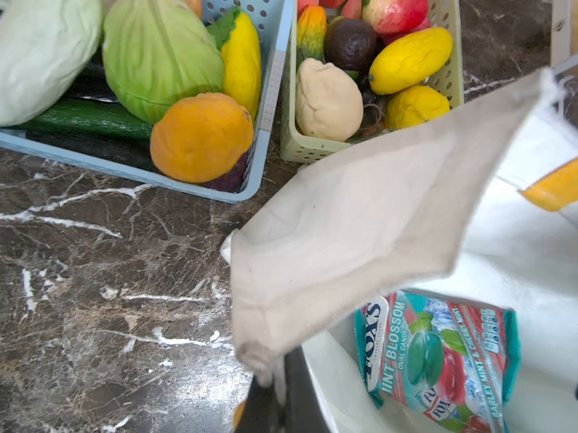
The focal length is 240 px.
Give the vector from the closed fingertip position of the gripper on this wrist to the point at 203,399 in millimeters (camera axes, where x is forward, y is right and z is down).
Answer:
(166, -89, 137)

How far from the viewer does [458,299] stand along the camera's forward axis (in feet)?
0.857

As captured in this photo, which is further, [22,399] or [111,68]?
[22,399]

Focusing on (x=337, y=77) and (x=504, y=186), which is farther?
(x=337, y=77)

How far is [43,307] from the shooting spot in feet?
0.762

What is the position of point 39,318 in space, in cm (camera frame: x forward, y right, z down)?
(23.1, -25.0, 9.5)

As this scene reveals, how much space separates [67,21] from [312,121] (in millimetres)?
207

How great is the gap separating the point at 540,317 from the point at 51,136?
1.586 feet

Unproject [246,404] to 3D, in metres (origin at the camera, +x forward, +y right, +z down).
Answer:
(0.064, -0.012, 0.047)

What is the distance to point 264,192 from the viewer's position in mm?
304

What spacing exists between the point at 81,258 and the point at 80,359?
0.095 meters

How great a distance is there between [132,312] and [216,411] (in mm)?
138

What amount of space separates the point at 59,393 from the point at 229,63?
1.164ft

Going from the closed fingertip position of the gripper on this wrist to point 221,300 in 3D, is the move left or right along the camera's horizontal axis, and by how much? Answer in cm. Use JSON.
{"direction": "left", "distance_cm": 7.3}

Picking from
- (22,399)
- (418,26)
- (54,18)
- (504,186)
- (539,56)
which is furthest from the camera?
(539,56)

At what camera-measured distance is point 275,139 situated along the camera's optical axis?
1.036 feet

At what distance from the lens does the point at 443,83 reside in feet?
1.035

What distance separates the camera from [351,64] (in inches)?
11.52

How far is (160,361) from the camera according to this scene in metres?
0.254

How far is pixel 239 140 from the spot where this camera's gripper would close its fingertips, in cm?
15.2

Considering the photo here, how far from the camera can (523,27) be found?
472 millimetres

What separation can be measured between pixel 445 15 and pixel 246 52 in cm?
26.8

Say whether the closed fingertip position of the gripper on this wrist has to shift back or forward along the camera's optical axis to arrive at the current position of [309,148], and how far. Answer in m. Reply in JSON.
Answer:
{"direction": "forward", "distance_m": 0.143}

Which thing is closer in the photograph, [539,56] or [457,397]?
[457,397]

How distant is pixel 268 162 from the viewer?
1.020 feet

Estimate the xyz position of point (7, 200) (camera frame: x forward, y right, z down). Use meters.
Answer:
(0.234, -0.288, -0.016)

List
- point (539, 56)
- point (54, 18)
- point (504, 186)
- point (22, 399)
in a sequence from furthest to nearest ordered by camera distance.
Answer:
point (539, 56), point (22, 399), point (54, 18), point (504, 186)
